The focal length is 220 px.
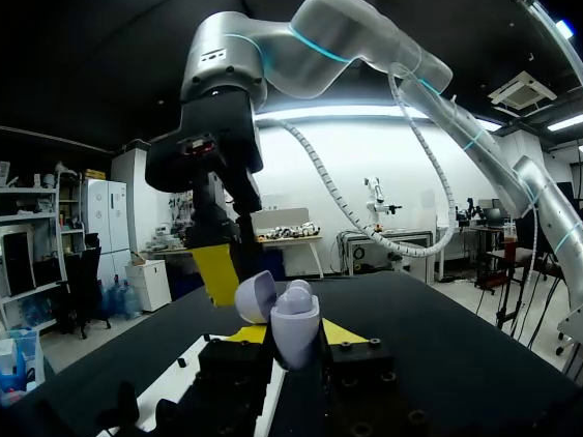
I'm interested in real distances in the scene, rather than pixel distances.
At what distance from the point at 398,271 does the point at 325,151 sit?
2.743 metres

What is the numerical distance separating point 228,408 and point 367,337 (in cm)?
31.2

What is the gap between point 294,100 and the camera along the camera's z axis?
9.010 feet

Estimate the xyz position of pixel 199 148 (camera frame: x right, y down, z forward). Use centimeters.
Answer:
(-5.5, -4.3, 11.8)

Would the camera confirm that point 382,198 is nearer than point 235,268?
No

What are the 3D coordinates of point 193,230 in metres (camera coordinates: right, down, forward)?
(-0.054, 0.006, 0.111)

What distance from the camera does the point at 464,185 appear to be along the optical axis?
2.758 m

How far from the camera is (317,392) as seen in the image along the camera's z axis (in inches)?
7.19

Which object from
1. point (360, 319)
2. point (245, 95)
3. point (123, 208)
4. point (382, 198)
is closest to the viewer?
point (245, 95)

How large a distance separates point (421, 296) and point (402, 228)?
9.057 ft

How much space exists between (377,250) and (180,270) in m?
2.979

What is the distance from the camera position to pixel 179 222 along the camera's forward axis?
334.2 cm

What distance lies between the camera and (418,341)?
24.6 cm

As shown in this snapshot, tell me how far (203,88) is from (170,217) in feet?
12.450

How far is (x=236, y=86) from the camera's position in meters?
0.183

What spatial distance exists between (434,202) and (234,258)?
118.85 inches

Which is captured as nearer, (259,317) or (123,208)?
(259,317)

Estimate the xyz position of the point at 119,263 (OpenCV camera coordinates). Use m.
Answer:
(-2.614, 0.601, 2.504)

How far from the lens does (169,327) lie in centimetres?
35.9

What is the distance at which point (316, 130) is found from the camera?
3.165 meters

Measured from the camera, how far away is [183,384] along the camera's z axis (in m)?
0.182

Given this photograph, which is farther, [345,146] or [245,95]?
[345,146]

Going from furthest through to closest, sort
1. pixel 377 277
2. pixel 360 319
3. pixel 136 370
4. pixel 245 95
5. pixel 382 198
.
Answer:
pixel 382 198 > pixel 377 277 > pixel 360 319 > pixel 136 370 > pixel 245 95
